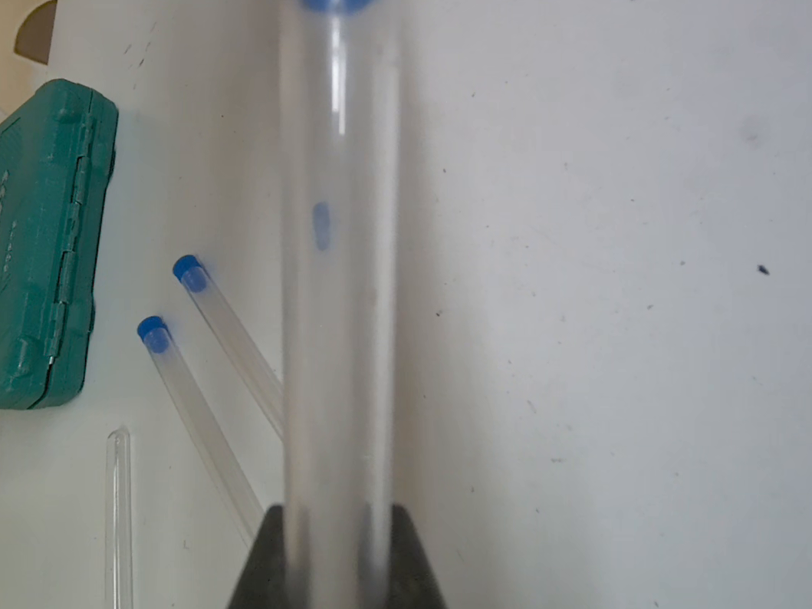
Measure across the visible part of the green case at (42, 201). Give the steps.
Real span ≈ 23.5 cm
Endpoints: (0, 408), (68, 81)
Apparent span = √((68 − 0)² + (408 − 81)²) = 334 px
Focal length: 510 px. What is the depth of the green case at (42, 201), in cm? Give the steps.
Depth = focal length × real span ÷ apparent span = 510 × 23.5 ÷ 334 = 35.9 cm
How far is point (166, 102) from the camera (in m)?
0.400
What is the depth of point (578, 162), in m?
0.189
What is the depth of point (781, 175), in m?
0.152
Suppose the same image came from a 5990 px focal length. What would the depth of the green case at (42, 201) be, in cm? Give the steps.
Depth = focal length × real span ÷ apparent span = 5990 × 23.5 ÷ 334 = 421.5 cm
